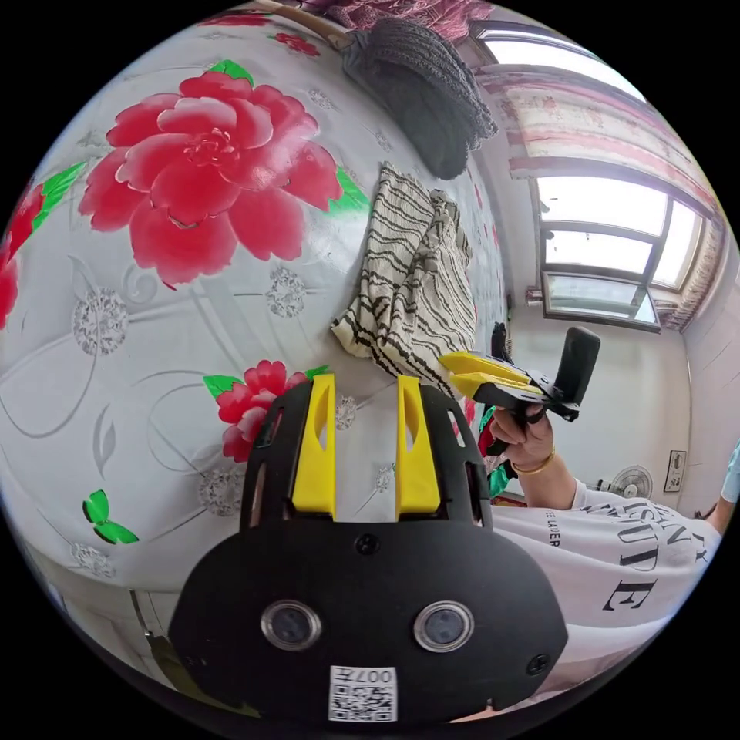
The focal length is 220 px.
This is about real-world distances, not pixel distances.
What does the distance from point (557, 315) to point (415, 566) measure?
7.445ft

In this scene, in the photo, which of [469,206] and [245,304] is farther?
[469,206]

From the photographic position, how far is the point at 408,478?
2.71 inches

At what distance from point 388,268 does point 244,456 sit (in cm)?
18.3

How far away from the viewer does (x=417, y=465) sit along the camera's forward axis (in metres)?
0.07

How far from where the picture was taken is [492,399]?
187 mm

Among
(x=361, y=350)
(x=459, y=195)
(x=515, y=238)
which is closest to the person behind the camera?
(x=361, y=350)

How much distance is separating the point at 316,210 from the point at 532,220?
5.758 ft

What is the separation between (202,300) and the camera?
0.267ft

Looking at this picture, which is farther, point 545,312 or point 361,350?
point 545,312

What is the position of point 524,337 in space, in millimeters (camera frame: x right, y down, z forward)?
(1549, -410, 1863)

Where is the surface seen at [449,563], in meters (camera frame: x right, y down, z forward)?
(0.020, 0.047, 0.041)

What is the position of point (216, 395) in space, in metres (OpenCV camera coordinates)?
(-0.078, 0.009, 0.094)

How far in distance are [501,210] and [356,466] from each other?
69.48 inches

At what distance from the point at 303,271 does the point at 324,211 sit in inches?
2.10

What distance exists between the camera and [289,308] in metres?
0.12

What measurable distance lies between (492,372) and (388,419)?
0.12m

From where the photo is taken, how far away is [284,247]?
0.367ft

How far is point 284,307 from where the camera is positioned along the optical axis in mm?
120

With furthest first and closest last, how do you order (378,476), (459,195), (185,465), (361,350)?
(459,195) → (378,476) → (361,350) → (185,465)

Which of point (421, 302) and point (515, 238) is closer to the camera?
point (421, 302)

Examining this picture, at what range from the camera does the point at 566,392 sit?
205 mm

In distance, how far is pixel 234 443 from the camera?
0.334ft
